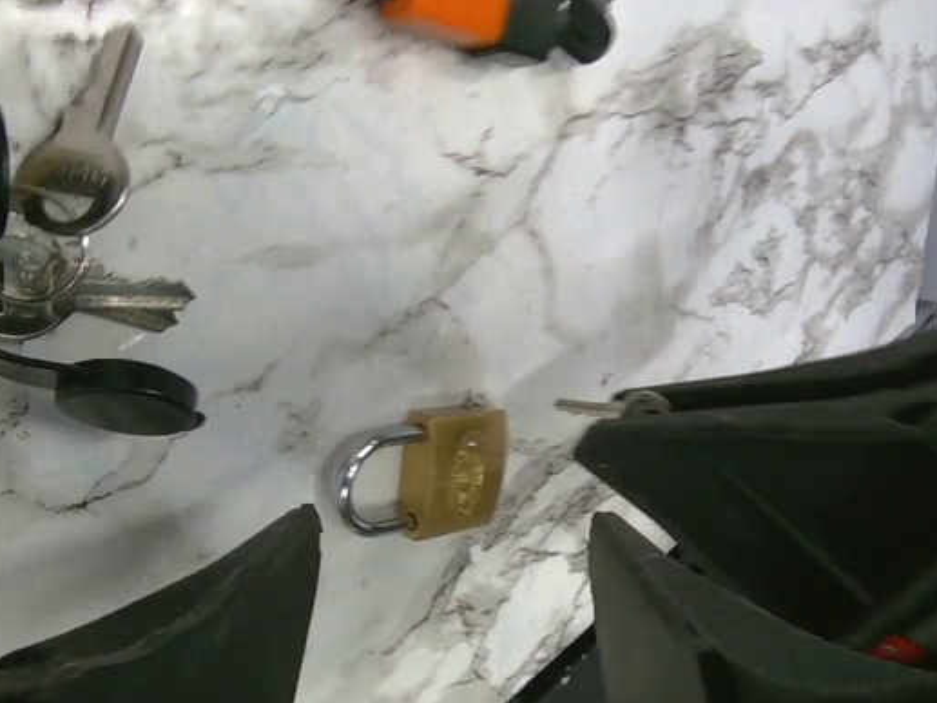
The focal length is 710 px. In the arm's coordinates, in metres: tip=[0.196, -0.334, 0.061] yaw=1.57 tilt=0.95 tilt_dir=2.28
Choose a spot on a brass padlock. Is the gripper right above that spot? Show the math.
Brass padlock: pixel (454, 444)
Going straight down, the gripper lands at: (317, 471)
Gap right in the picture ≈ 0.038 m
Gap up in the picture ≈ 0.000 m
Picture right, in the arm's axes = (cos(yaw), sin(yaw)) = (cos(1.57), sin(1.57)) = (0.001, 1.000)
Picture up, in the arm's axes = (-sin(yaw), cos(yaw)) = (-1.000, 0.001)
Move = gap right · picture right + gap up · picture up = 0.038 · (0.001, 1.000) + 0.000 · (-1.000, 0.001) = (0.000, 0.038) m
Goal = tip + move = (0.196, -0.334) + (0.000, 0.038) = (0.196, -0.296) m
Distance to move = √(0.000² + 0.038²) = 0.038 m
Lined up (within 0.02 m)? 0.038 ≥ 0.02, so no
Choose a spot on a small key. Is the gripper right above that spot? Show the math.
Small key: pixel (78, 160)
Going straight down, the gripper lands at: (317, 471)
Gap right in the picture ≈ -0.047 m
Gap up in the picture ≈ 0.072 m
Picture right, in the arm's axes = (cos(yaw), sin(yaw)) = (cos(1.57), sin(1.57)) = (0.001, 1.000)
Picture up, in the arm's axes = (-sin(yaw), cos(yaw)) = (-1.000, 0.001)
Move = gap right · picture right + gap up · picture up = -0.047 · (0.001, 1.000) + 0.072 · (-1.000, 0.001) = (-0.072, -0.047) m
Goal = tip + move = (0.196, -0.334) + (-0.072, -0.047) = (0.124, -0.381) m
Distance to move = √((-0.072)² + (-0.047)²) = 0.086 m
Lined up (within 0.02 m)? 0.086 ≥ 0.02, so no
